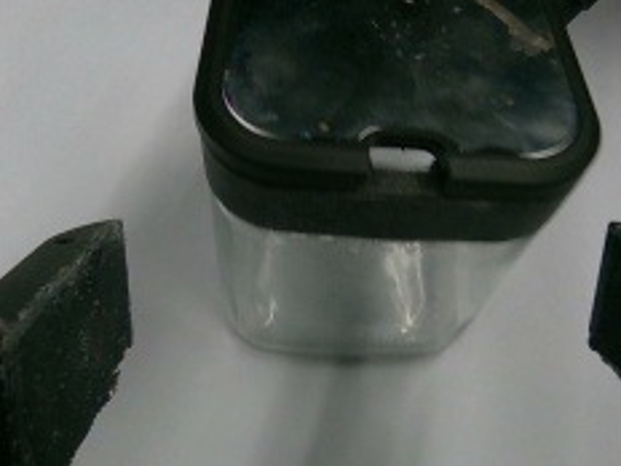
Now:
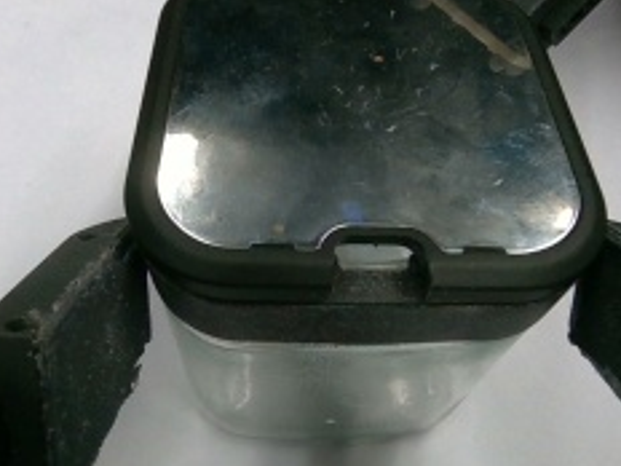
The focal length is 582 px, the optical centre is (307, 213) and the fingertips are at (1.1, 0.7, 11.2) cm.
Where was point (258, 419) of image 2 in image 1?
[285, 329]
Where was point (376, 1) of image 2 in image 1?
out of view
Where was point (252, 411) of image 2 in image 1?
[281, 323]
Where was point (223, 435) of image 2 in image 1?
[251, 350]
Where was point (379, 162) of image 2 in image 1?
[408, 81]
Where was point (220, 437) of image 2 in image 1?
[248, 352]
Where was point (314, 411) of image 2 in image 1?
[337, 319]
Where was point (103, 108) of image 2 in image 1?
[144, 63]
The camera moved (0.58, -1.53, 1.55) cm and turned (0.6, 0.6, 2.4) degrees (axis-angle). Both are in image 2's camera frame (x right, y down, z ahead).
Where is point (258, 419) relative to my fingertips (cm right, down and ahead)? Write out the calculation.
Match in image 1: (285, 329)
Lens distortion: small
Corrected for the turn = (285, 329) rotated by (-0.6, -0.6, -2.4) degrees = (284, 336)
Disparity in y = 336 − 419 = -83 px
Pixels from centre = 336 − 213 = 123 px
Depth = (focal length × move down − pixels from centre × move ahead) ÷ disparity = (582 × (-1.53) − 123 × 1.55) ÷ (-83) = (-890.46 − 190.65) ÷ (-83) = -1081.11 ÷ (-83) = 13.0 cm
Right of the camera = (x − centre x) × depth ÷ focal length = (258 − 307) × 13.0 ÷ 582 = -1.1 cm
Down from the camera = (y − centre y) × depth ÷ focal length = (419 − 213) × 13.0 ÷ 582 = 4.6 cm
Offset = (right, down, depth) − fingertips = (-1.1, 4.6, 13.0) − (1.1, 0.7, 11.2) = (-2.2, 3.9, 1.8) cm
Is that point where the fingertips would close? no
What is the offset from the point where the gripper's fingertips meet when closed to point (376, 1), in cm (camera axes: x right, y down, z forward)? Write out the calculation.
Match in image 1: out of view, so can't triangulate
Estimated depth ≈ 11.2 cm
Right of the camera = (x − centre x) × depth ÷ focal length = (376 − 307) × 11.2 ÷ 582 = 1.3 cm
Down from the camera = (y − centre y) × depth ÷ focal length = (1 − 213) × 11.2 ÷ 582 = -4.1 cm
Offset = (right, down, depth) − fingertips = (1.3, -4.1, 11.2) − (1.1, 0.7, 11.2) = (0.2, -4.8, 0.0) cm
Is that point where the fingertips would close? no
